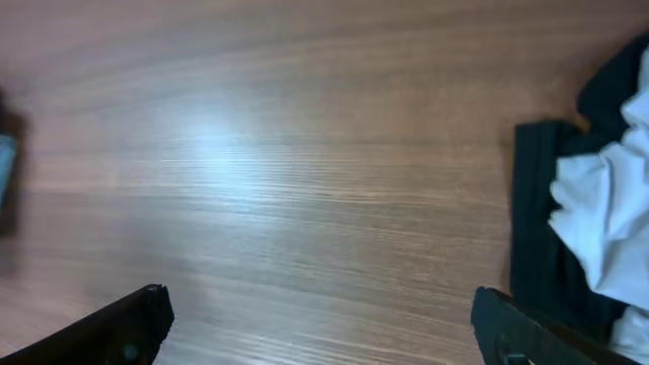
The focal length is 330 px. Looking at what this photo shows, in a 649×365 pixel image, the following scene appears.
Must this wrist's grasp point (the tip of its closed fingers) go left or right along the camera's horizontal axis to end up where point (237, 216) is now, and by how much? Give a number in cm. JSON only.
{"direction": "left", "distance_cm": 8.1}

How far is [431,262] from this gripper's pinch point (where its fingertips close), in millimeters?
188

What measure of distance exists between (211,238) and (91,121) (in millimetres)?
232

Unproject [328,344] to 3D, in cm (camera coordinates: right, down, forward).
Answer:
(0.6, 13.9, 28.0)

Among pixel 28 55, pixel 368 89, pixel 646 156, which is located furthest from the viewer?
pixel 28 55

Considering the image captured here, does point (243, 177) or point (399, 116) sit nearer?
point (399, 116)

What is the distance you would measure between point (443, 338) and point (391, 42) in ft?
0.809

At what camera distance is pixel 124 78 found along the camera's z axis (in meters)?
0.393

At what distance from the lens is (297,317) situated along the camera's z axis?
291 millimetres

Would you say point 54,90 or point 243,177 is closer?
point 243,177

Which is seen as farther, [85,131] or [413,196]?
[85,131]

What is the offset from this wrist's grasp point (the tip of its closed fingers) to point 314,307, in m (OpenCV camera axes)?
(-0.006, 0.075, 0.192)

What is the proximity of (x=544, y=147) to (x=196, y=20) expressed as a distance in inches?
14.18

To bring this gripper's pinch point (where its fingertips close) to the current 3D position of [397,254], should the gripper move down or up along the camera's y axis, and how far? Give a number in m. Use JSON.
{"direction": "down", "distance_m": 0.025}

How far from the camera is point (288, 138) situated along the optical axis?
311 mm

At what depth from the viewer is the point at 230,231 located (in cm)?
32.3

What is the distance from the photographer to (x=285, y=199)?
0.306 meters

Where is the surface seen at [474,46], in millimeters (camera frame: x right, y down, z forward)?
(123, -109, 263)

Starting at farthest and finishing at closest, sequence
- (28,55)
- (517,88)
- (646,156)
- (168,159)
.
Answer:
(28,55), (168,159), (517,88), (646,156)

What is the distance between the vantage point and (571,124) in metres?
0.225

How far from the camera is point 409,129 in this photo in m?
0.274

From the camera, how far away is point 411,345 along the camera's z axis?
0.846 feet

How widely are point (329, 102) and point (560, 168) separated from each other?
18.6cm

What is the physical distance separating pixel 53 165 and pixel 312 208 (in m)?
0.366

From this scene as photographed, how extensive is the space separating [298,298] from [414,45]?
0.242 meters

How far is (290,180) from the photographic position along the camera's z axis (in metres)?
0.307

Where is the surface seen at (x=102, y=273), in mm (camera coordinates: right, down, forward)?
(-252, 106, 375)
